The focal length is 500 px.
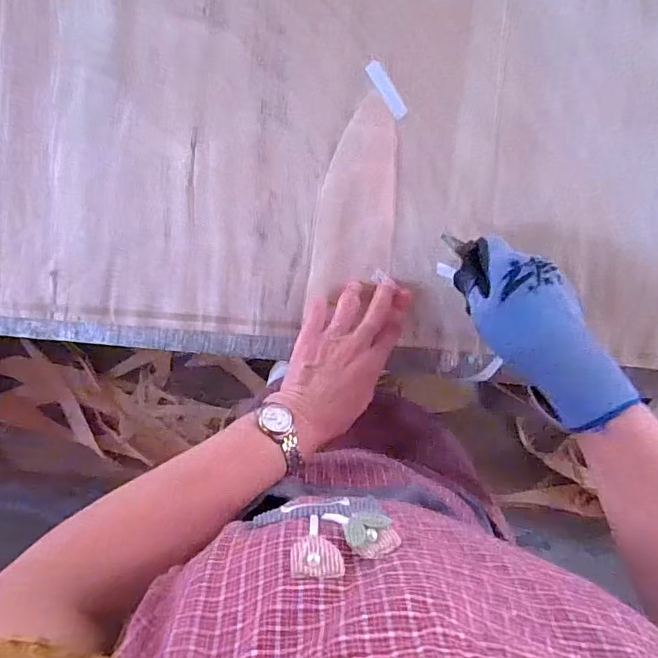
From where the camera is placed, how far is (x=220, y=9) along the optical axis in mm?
449

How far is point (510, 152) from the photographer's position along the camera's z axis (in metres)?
0.461

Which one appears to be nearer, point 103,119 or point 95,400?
point 103,119

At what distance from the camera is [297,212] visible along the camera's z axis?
47.7 cm

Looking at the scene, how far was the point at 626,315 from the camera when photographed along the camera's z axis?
0.486 metres

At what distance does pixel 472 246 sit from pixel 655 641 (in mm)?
298

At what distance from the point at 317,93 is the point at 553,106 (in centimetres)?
21.5

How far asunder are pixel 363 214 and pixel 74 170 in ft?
0.914

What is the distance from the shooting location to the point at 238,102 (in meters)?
0.462

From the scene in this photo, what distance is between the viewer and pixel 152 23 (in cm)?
45.5

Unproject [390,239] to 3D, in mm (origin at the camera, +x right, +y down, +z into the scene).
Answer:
(59, -85, 480)

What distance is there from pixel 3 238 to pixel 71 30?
205mm

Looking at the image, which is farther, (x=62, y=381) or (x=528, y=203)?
(x=62, y=381)

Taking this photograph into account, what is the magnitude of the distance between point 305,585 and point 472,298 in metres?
0.292

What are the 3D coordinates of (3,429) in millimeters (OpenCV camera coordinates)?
(-833, 256, 1282)

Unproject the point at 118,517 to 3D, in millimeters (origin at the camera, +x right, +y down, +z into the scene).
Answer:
(-140, 125, 333)

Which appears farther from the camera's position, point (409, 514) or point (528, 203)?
point (528, 203)

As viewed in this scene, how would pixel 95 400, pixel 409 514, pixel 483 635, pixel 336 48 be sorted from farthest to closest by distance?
pixel 95 400 → pixel 336 48 → pixel 409 514 → pixel 483 635

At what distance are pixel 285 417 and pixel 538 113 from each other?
354 millimetres

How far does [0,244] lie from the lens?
1.606 ft

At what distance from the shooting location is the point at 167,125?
1.541ft

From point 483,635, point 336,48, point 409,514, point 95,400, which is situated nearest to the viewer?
point 483,635

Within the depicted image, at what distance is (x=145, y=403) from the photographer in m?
1.270
